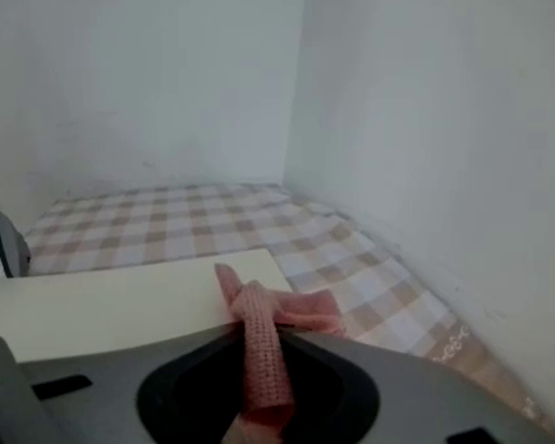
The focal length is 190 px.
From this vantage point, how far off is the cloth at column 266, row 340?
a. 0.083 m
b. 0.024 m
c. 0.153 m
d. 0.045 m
a.

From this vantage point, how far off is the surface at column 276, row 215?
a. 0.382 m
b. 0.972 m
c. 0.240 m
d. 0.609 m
a.

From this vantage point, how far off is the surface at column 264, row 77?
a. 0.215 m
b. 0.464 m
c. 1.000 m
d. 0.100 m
b.

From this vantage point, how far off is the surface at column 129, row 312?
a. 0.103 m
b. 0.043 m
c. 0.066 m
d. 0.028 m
a.

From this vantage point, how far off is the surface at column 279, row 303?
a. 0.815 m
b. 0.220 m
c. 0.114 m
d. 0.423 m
c.

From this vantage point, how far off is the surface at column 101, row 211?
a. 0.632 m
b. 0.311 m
b.

